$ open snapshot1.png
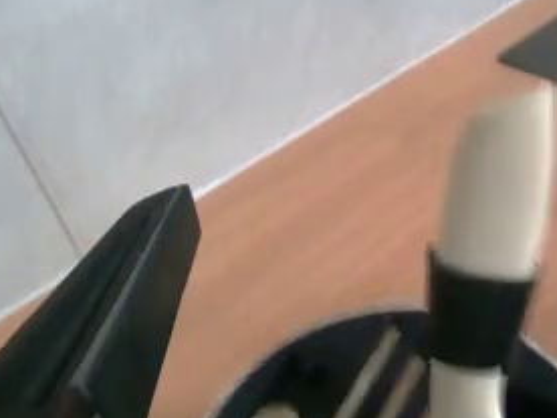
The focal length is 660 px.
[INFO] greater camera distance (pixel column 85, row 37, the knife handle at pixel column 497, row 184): Pixel column 85, row 37
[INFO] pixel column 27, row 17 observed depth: 51 cm
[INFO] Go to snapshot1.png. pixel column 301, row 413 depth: 24 cm
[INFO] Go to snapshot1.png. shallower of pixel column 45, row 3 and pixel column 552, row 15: Pixel column 45, row 3
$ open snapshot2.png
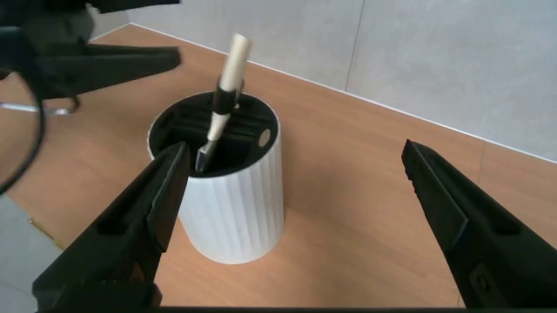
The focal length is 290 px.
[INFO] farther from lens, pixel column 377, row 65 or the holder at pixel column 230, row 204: Pixel column 377, row 65
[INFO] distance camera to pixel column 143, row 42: 90 cm
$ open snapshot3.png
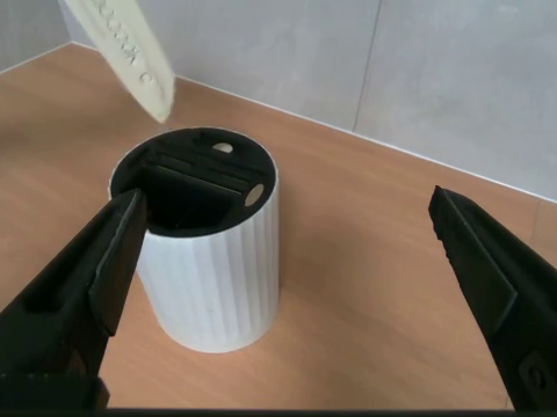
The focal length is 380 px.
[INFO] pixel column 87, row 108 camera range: 76 cm
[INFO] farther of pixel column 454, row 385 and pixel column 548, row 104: Pixel column 548, row 104
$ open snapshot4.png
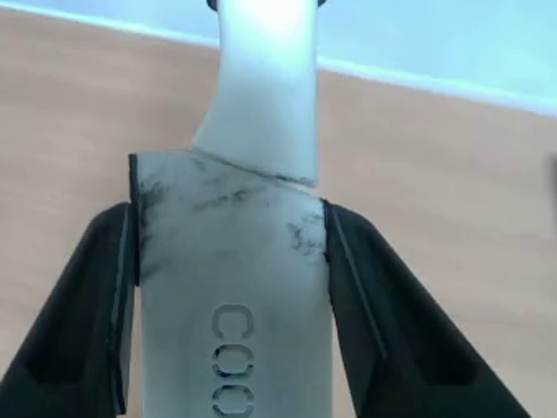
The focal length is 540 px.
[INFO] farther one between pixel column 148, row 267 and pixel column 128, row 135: Pixel column 128, row 135
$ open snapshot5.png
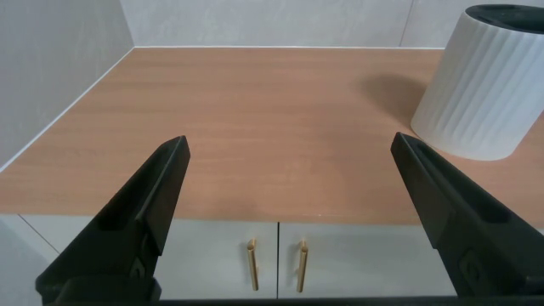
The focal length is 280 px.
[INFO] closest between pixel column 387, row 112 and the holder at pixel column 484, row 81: The holder at pixel column 484, row 81
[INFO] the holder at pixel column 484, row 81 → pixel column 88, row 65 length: 75 cm
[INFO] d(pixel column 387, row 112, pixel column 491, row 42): 21 cm
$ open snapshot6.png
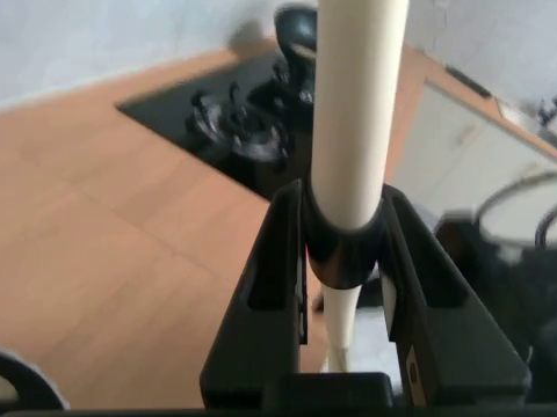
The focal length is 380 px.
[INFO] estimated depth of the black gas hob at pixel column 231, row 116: 80 cm
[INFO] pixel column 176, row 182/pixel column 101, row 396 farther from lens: Pixel column 176, row 182
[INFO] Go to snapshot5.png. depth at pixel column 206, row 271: 48 cm
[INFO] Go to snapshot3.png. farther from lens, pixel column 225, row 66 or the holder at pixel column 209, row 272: Pixel column 225, row 66
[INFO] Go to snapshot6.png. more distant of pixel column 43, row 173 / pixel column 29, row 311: Pixel column 43, row 173
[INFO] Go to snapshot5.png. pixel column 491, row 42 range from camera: 36 cm
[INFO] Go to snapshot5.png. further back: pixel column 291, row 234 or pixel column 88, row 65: Pixel column 88, row 65
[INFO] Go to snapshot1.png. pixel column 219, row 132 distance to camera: 66 cm
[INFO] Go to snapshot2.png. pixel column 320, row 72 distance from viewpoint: 70 cm
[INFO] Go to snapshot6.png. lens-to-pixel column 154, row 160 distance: 62 cm
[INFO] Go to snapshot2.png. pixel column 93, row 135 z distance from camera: 59 cm
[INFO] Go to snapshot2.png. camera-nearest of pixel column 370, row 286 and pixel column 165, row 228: Pixel column 165, row 228
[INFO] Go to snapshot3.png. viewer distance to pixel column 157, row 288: 34 cm
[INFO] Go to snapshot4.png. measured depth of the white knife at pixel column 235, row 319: 12 cm
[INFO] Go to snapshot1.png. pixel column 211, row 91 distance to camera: 64 cm
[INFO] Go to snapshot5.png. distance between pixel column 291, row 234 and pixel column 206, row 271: 19 cm
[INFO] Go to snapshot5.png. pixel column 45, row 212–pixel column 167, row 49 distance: 60 cm
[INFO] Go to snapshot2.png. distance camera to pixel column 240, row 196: 30 cm
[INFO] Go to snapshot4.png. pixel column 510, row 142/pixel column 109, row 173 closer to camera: Pixel column 109, row 173
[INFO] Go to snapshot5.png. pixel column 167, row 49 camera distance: 82 cm
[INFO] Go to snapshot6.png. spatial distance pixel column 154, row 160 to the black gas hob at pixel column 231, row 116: 23 cm
